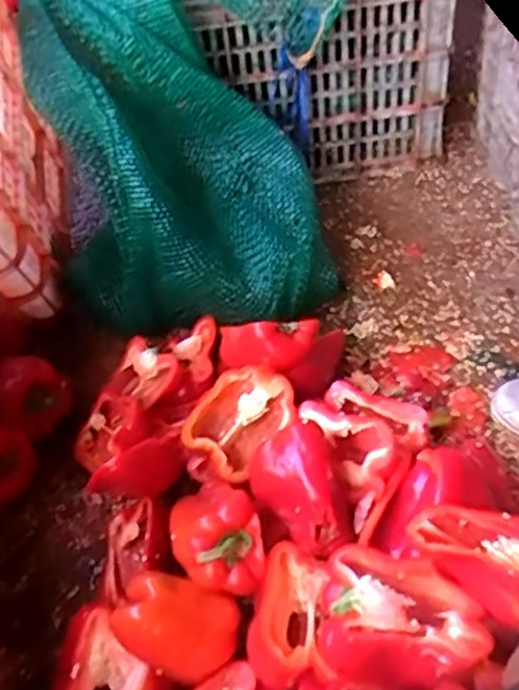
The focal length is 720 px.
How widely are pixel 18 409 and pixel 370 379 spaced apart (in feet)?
1.200

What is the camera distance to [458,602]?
0.521 m

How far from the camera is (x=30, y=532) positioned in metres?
0.692

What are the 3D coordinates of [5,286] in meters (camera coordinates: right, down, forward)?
(-0.272, -0.062, 0.767)

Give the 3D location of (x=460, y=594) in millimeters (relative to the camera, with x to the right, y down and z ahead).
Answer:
(140, 175, 521)

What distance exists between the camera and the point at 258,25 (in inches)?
32.95

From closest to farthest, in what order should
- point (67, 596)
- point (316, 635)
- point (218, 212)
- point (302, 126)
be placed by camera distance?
point (316, 635), point (67, 596), point (218, 212), point (302, 126)

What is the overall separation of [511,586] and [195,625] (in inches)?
8.89

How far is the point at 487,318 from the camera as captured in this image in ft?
2.708

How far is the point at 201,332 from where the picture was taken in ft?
2.632

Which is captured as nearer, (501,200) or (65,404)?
(65,404)

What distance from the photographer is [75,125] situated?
2.541 feet

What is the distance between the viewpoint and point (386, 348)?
808 millimetres

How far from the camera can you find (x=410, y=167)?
102.0cm

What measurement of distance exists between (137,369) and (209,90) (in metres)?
0.327

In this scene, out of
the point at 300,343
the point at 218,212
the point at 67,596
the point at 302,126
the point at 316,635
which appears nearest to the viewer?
the point at 316,635

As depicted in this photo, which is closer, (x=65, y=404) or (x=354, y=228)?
(x=65, y=404)

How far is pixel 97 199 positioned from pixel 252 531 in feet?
2.266

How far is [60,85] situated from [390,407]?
0.485 meters

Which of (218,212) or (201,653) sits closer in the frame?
(201,653)

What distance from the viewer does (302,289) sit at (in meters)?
0.811

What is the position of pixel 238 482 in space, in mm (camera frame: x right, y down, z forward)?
(-18, 117, 624)

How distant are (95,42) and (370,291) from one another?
0.427m
